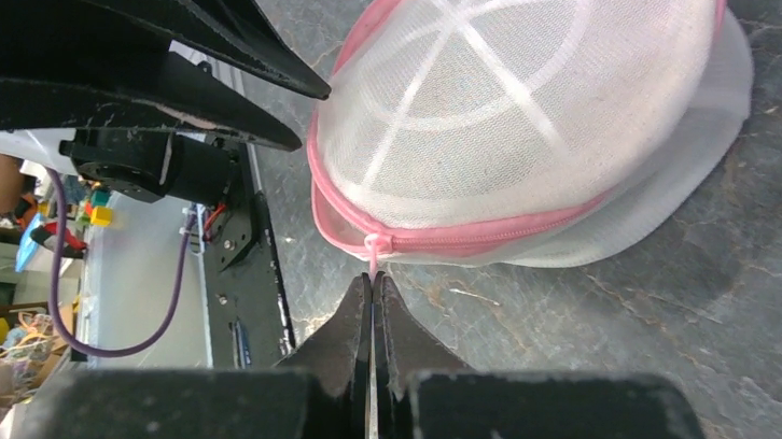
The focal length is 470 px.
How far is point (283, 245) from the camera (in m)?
0.407
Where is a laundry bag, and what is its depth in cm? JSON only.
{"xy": [531, 115], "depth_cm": 14.3}
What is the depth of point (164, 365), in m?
0.523
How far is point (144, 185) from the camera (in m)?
0.416
